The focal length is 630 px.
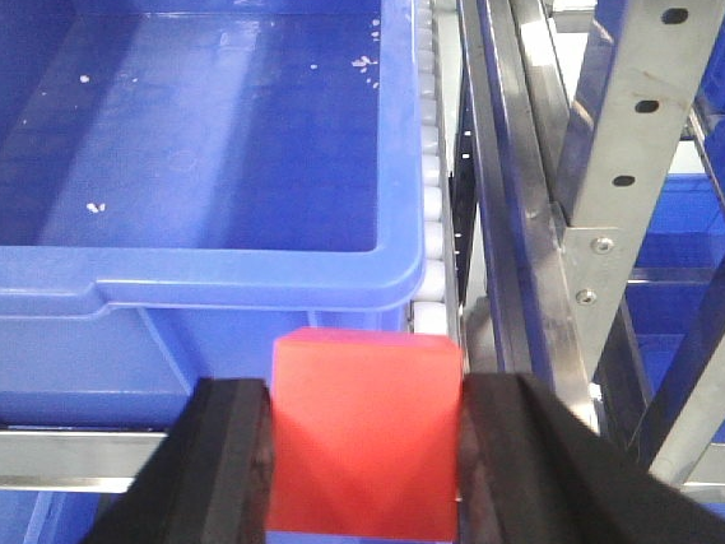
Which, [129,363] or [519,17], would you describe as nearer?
[129,363]

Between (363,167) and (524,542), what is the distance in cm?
45.0

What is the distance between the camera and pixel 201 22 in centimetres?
64.2

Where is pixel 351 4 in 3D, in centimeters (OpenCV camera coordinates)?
(-1.2, -27.1, 63.3)

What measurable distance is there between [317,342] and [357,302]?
4.91 inches

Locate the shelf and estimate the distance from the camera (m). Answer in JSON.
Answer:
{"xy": [618, 193], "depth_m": 0.376}

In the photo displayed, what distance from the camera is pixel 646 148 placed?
1.140ft

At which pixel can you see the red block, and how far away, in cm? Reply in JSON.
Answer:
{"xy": [365, 435], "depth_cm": 11.2}

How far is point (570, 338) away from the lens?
0.374m

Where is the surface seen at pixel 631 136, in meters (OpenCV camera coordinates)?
(0.146, -0.073, 0.343)

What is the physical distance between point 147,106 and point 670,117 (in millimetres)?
430

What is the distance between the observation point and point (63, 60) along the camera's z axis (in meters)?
0.604

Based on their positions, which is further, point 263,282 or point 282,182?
point 282,182

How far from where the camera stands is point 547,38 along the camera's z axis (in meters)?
0.624

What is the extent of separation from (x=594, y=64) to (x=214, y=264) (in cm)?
23.2

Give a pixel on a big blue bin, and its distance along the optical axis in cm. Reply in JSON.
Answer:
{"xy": [209, 275], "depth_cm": 23.3}

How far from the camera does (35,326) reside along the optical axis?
0.279 metres

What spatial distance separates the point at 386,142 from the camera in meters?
0.273

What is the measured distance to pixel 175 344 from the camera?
29.3 cm

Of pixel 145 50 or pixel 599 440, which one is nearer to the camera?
pixel 599 440
